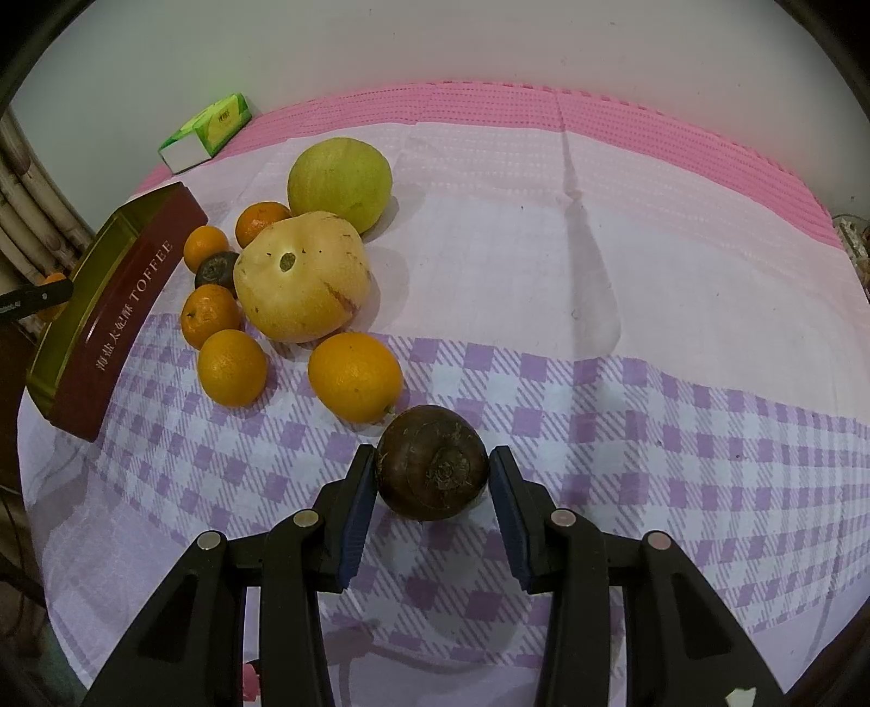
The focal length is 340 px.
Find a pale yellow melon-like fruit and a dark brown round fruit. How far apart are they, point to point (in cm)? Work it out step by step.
Pale yellow melon-like fruit: pixel (302, 274), depth ≈ 13.0 cm
Dark brown round fruit: pixel (433, 461), depth ≈ 10.7 cm
Offset in the image plane ≈ 8.9 cm
Depth offset = 13.0 - 10.7 = 2.3 cm
Total distance = sqrt(offset in the image plane^2 + depth offset^2) = sqrt(8.9^2 + 2.3^2) = 9.2 cm
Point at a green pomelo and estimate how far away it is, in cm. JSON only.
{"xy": [340, 183], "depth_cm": 15.5}
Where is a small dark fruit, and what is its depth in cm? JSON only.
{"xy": [217, 268], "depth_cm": 17.4}
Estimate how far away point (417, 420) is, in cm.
11.4
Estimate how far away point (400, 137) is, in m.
0.253
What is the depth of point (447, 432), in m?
0.112
